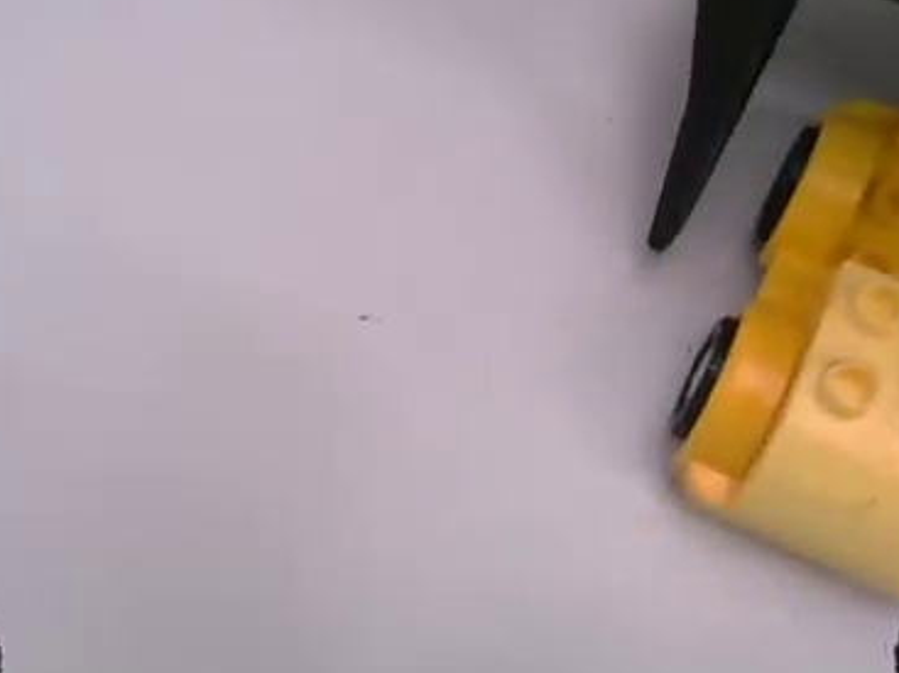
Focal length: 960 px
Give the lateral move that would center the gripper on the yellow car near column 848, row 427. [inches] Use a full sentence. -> To be in line with the yellow car near column 848, row 427, the fingertips should slide 2.7 inches to the right.
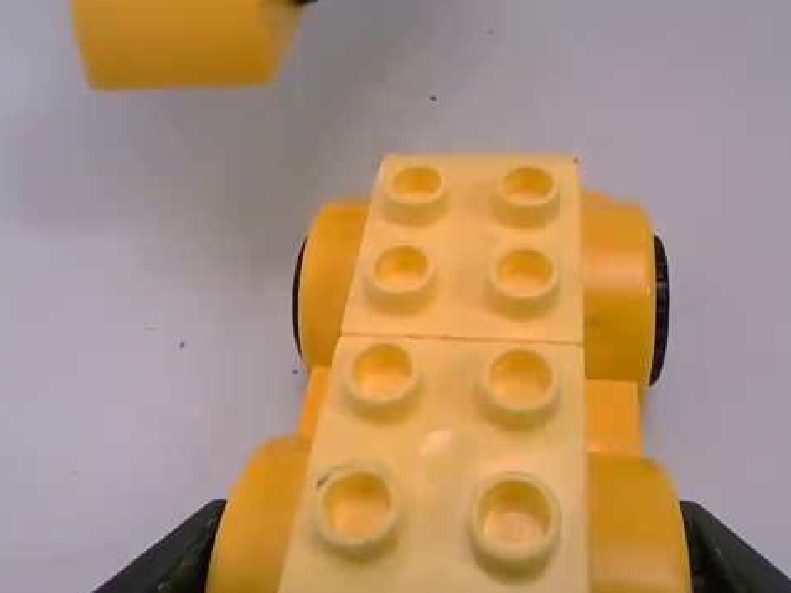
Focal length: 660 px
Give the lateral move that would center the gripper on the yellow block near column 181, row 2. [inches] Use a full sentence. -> To be in line with the yellow block near column 181, row 2, the fingertips should slide 1.6 inches to the left.
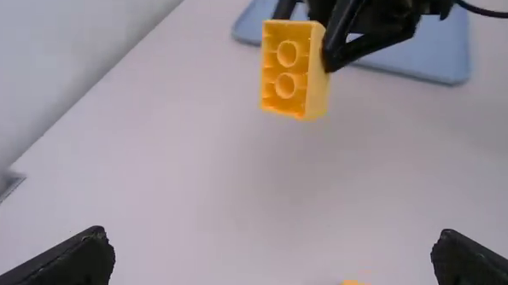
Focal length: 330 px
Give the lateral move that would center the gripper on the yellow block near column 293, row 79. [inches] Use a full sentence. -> To be in line with the yellow block near column 293, row 79, the fingertips should slide 0.4 inches to the right.
